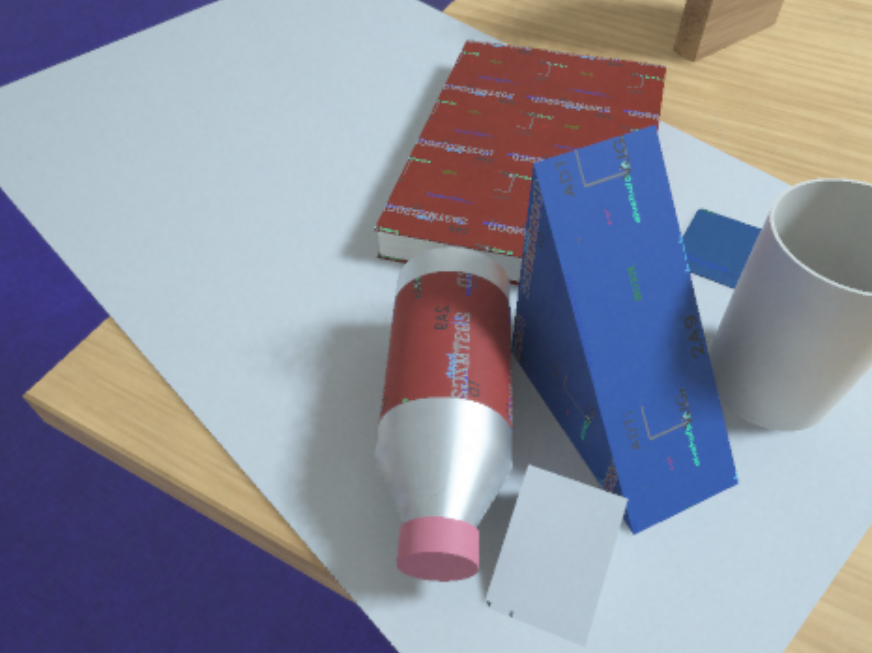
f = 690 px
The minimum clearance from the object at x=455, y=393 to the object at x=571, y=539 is 0.6 centimetres.
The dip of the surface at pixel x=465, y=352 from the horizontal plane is 15°.
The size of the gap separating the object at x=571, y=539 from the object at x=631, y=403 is 0.4 centimetres.
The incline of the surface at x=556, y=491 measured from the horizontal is 26°.
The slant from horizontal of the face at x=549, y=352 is 90°.
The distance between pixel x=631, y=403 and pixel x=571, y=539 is 5.9 centimetres.
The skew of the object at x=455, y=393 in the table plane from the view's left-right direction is 87°.
